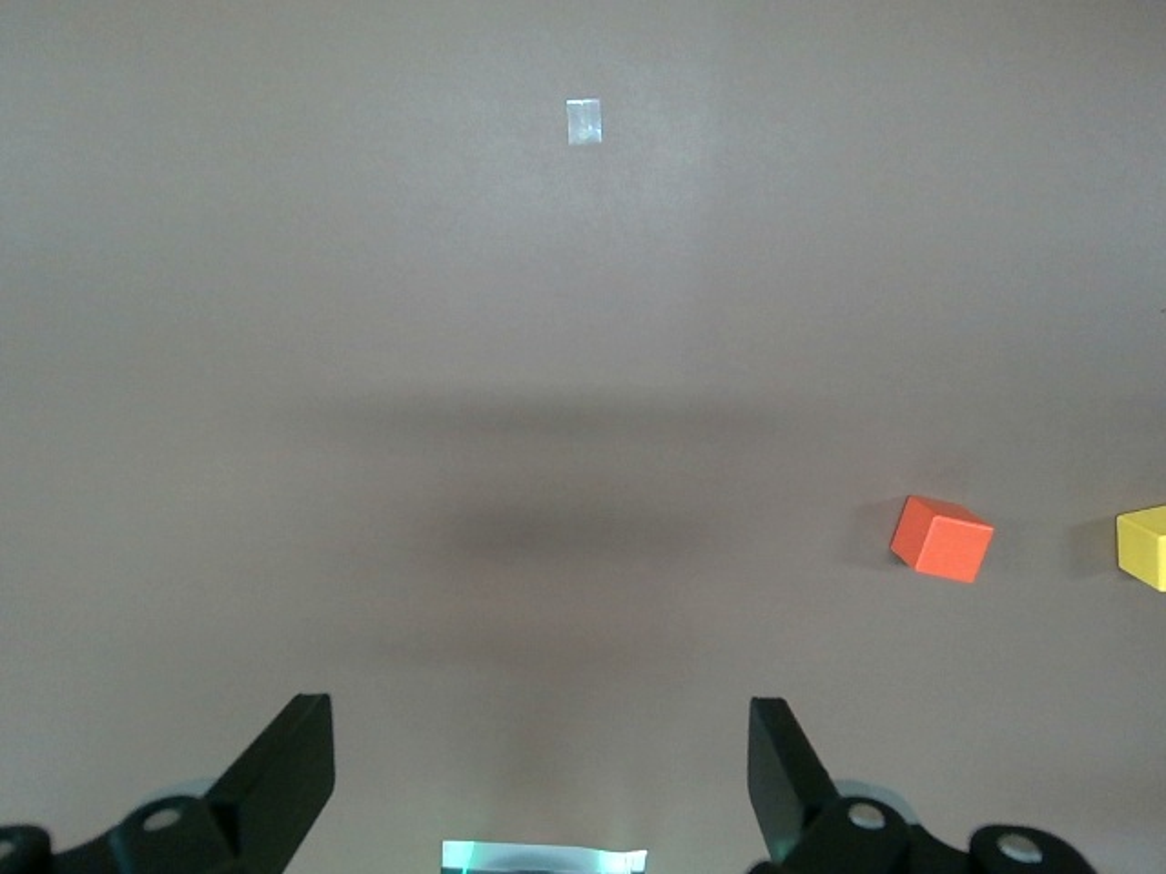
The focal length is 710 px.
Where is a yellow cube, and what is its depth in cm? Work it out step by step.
Pixel: (1139, 528)
Edges: (1141, 510), (1141, 579)
Apparent span = 579 - 510 = 69 px
Actual span ≈ 5.7 cm
Distance = focal length * actual span / apparent span = 710 * 5.7 / 69 = 58.7 cm
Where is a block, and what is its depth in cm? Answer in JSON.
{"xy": [940, 538], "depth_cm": 54.3}
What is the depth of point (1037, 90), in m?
0.504
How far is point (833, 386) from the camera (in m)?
0.560
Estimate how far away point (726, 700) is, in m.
0.634
